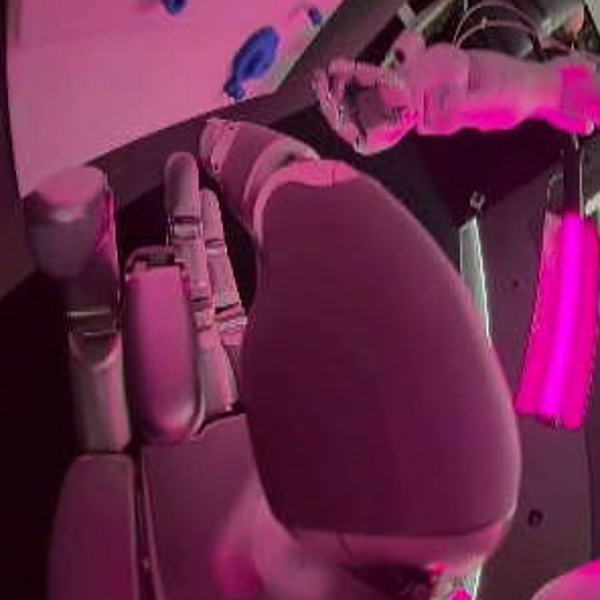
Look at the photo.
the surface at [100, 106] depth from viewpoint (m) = 0.141
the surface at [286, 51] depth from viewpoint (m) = 0.314
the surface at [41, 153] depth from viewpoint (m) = 0.122
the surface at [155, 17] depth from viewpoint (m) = 0.116
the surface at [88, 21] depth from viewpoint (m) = 0.081
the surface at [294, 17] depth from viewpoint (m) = 0.242
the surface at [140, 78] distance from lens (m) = 0.154
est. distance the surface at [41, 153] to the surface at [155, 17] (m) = 0.109
